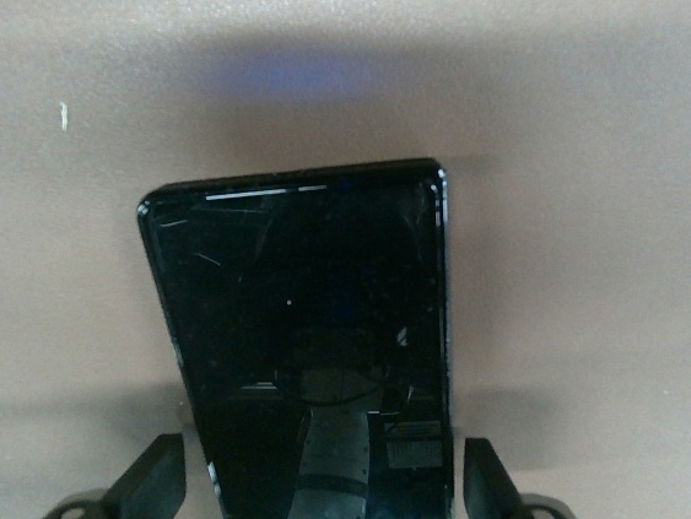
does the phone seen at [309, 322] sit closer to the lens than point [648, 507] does Yes
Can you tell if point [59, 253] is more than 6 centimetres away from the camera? Yes
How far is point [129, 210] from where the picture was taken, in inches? 4.7 inches
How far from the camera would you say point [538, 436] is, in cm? 14.5 centimetres
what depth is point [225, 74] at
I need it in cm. 10.7 centimetres
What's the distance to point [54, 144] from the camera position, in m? 0.113 metres
